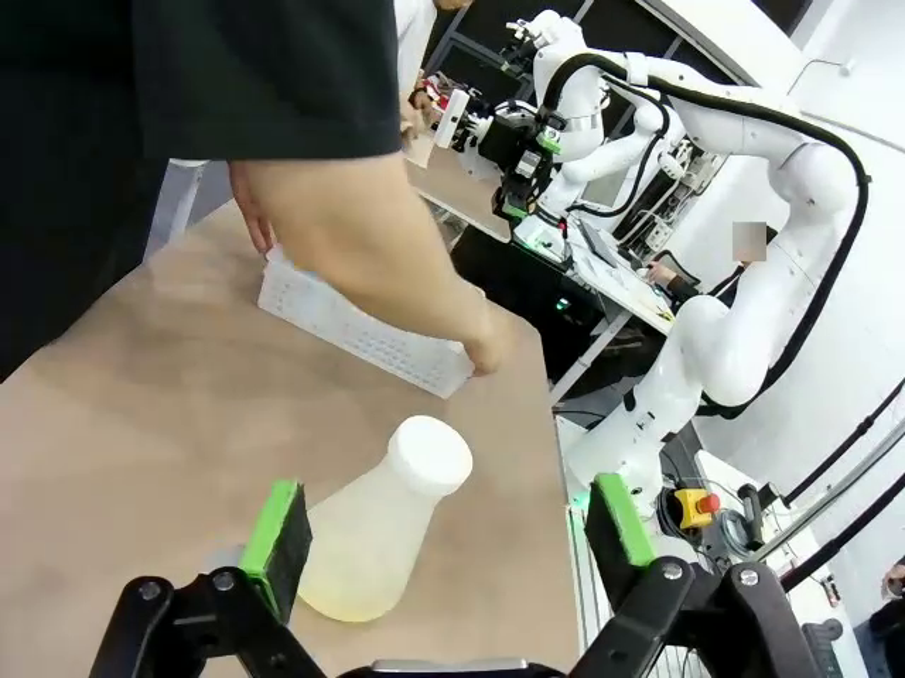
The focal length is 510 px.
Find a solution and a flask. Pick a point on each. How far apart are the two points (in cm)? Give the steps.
Solution: at (340, 596), depth: about 33.8 cm
Flask: at (371, 541), depth: about 31.3 cm
Offset in the image plane: about 6.3 cm
Depth offset = 33.8 - 31.3 = 2.5 cm
Total distance = sqrt(offset in the image plane^2 + depth offset^2) = sqrt(6.3^2 + 2.5^2) = 6.8 cm
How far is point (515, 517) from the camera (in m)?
0.546
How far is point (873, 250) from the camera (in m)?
2.257
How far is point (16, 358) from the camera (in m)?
0.336
